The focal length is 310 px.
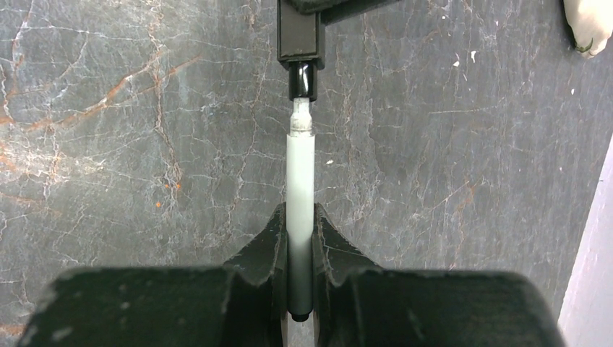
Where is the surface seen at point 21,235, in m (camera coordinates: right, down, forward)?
(-0.141, 0.030, 0.154)

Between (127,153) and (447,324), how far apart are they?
0.593 feet

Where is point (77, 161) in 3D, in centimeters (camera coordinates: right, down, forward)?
(-11.8, -0.7, 16.1)

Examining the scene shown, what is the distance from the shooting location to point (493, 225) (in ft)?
1.147

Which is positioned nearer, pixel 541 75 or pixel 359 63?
pixel 359 63

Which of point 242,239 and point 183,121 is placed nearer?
point 183,121

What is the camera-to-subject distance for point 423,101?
0.270 meters

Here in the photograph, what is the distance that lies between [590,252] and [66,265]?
0.652 m

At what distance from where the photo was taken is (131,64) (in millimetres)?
166

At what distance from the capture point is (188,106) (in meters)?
0.182

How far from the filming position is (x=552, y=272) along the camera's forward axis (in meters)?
0.439

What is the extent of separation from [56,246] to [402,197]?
244 mm

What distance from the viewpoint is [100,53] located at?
0.520 feet

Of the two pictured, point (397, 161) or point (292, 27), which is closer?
point (292, 27)

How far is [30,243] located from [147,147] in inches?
2.87

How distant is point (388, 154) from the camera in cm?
26.0

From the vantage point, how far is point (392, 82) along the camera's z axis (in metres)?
0.251

